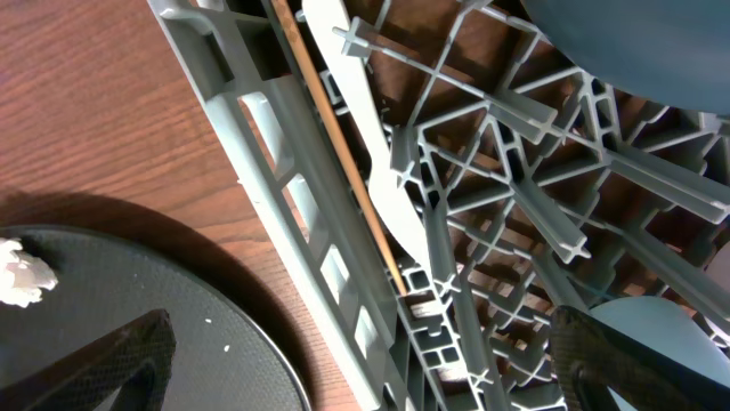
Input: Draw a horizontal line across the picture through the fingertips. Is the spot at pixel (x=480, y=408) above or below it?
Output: In the picture, the spot at pixel (x=480, y=408) is below the fingertips.
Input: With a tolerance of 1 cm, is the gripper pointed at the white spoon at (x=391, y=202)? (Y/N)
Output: N
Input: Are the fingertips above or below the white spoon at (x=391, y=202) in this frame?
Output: The fingertips appear below the white spoon at (x=391, y=202) in the frame.
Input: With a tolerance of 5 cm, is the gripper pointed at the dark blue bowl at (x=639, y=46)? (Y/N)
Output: N
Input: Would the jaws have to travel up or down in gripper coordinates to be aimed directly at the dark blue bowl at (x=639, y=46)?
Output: Move the gripper up.
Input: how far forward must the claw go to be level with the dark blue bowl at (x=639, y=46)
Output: Roughly 6.4 cm ahead of the tips.
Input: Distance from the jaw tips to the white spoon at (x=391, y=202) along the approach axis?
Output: About 12.4 cm.
